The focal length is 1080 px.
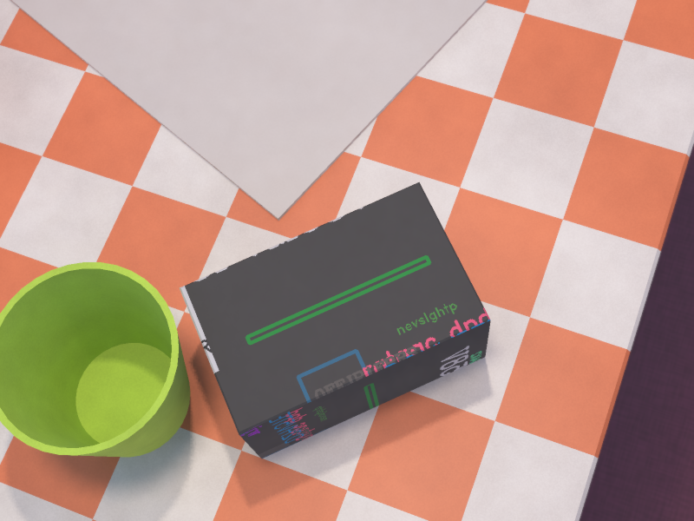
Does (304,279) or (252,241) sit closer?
(304,279)

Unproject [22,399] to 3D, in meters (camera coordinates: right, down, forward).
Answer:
(-0.144, 0.062, 0.477)

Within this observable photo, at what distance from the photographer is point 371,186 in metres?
0.560

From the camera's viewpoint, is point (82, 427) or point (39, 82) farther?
point (39, 82)

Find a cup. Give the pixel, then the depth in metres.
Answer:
[91, 364], 0.535 metres

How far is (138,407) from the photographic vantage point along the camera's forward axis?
20.69 inches

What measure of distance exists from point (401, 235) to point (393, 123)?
0.358 feet

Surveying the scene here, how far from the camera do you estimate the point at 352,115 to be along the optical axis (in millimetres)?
572

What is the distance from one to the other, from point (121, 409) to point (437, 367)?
156mm

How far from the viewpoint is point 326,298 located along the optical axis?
474mm

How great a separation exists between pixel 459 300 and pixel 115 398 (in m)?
0.180

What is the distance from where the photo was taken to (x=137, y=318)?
20.04 inches

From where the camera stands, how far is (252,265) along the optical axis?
48.2 centimetres

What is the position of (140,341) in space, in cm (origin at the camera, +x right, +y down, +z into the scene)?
(-10.2, 4.0, 53.5)

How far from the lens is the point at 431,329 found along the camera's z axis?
1.526ft

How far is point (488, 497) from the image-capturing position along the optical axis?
50.1 centimetres

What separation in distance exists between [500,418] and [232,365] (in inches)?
5.31

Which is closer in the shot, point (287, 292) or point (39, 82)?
point (287, 292)
